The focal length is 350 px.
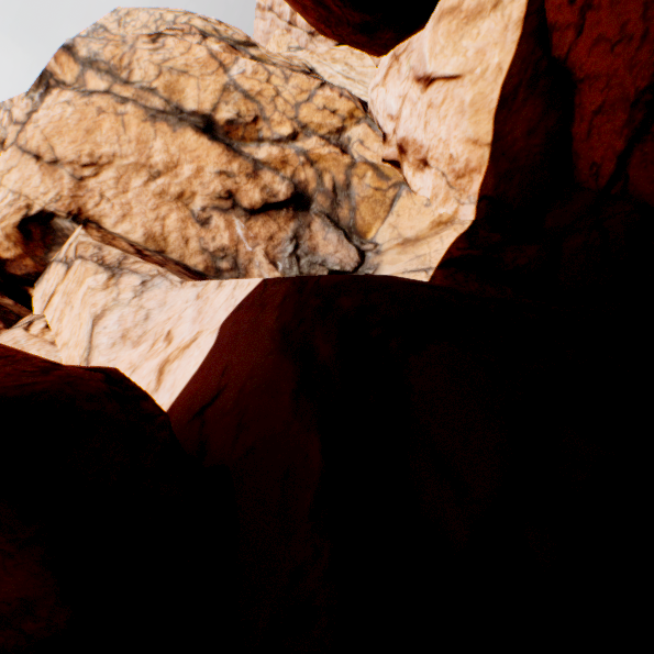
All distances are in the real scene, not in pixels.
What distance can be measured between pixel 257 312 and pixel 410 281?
2.48 meters

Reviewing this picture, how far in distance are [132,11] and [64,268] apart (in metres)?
17.3

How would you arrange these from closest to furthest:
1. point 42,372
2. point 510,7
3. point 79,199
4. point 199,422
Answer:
1. point 42,372
2. point 199,422
3. point 510,7
4. point 79,199

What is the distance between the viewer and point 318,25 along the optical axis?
5.53 metres

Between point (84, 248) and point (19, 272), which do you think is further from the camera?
point (19, 272)

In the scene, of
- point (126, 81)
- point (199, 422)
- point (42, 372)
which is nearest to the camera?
point (42, 372)

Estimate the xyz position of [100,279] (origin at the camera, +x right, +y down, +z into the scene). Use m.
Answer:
(-7.02, -1.46, 10.72)

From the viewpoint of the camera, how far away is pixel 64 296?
11.7 metres

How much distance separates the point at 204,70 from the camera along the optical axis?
16.1 meters

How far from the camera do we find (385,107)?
1525 cm

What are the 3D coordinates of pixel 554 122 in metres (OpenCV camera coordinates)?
(7.10, -6.38, 11.03)

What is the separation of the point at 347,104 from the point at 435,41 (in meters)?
4.74

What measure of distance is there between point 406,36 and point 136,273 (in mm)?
9519

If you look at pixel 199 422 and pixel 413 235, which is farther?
pixel 413 235

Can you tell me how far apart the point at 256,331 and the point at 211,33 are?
20.5m

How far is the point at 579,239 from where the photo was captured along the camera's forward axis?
9.93 meters

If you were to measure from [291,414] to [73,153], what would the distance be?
17.0 meters

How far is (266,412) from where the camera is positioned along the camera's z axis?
410cm

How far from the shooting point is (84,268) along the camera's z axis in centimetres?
1116

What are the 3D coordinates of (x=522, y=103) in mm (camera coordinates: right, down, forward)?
(6287, -7175, 11338)

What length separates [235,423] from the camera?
4302 mm

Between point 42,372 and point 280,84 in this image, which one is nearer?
point 42,372

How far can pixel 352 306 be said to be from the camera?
14.4ft
